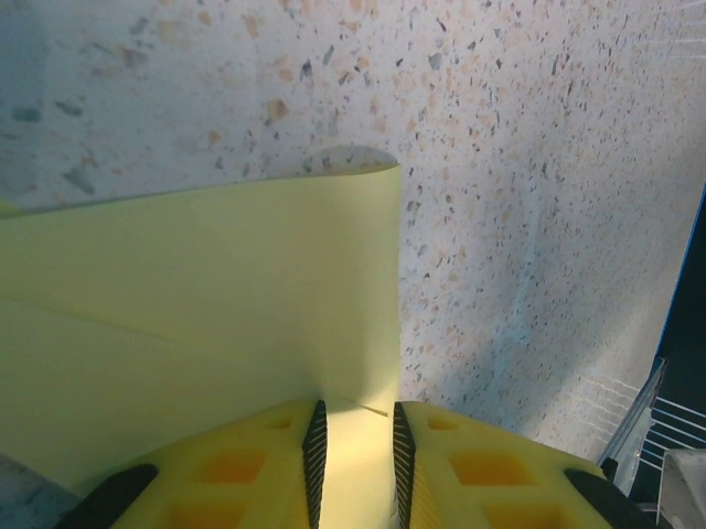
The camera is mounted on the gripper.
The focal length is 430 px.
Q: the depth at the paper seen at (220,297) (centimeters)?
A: 6.9 cm
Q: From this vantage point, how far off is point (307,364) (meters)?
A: 0.088 m
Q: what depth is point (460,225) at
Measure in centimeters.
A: 11.8 cm
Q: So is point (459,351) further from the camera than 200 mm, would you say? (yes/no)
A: No
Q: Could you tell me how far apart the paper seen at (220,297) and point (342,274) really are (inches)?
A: 1.0 in
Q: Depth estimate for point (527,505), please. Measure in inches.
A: 2.2 in
